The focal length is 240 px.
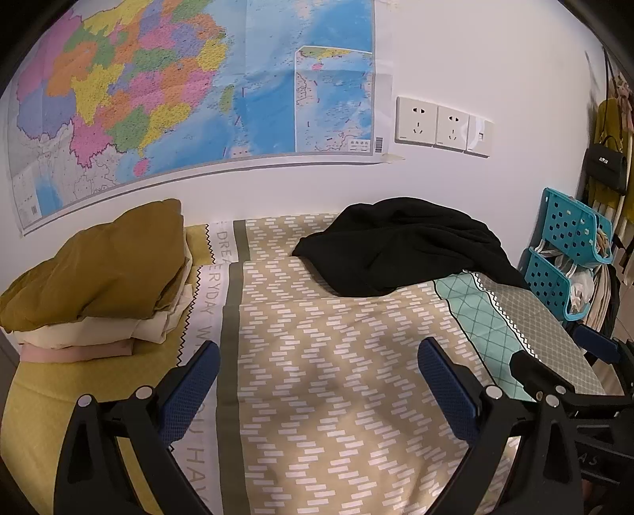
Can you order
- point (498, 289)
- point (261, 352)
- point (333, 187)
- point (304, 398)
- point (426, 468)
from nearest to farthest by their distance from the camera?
point (426, 468) → point (304, 398) → point (261, 352) → point (498, 289) → point (333, 187)

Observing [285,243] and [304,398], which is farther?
[285,243]

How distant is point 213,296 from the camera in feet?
1.039

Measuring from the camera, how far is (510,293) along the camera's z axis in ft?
0.984

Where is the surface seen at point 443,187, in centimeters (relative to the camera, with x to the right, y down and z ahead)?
(26.4, -17.7, 43.8)

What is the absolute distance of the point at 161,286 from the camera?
0.227 meters

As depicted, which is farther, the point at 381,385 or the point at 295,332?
the point at 295,332

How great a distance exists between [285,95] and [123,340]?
410 millimetres

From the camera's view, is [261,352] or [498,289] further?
[498,289]

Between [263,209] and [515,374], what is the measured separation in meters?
0.415

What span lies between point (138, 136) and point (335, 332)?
1.440 feet

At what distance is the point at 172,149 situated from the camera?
0.313m

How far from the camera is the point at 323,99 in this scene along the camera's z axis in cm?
31.7

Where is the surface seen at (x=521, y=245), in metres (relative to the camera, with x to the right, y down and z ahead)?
(0.660, -0.089, 0.580)

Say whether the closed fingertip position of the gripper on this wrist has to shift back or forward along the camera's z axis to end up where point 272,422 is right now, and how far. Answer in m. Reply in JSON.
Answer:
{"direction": "forward", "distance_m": 0.054}

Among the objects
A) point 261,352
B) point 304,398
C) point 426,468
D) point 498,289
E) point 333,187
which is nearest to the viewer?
point 426,468

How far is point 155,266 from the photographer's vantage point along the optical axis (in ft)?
0.767

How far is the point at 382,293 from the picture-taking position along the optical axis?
309 millimetres

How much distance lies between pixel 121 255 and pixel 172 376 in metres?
0.244

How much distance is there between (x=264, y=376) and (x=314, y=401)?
0.186ft

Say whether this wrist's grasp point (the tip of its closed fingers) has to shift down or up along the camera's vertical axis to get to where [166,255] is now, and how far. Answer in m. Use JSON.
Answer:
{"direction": "up", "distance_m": 0.055}

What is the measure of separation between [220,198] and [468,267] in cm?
43.4

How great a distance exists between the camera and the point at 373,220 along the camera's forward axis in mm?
402

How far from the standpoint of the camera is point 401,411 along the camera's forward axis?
0.189 m

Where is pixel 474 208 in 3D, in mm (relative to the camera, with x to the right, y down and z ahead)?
(375, -152, 478)

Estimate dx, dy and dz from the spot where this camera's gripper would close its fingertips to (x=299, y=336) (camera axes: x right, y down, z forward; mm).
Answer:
(-20, 38, 136)

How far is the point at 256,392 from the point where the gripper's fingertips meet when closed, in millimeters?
126
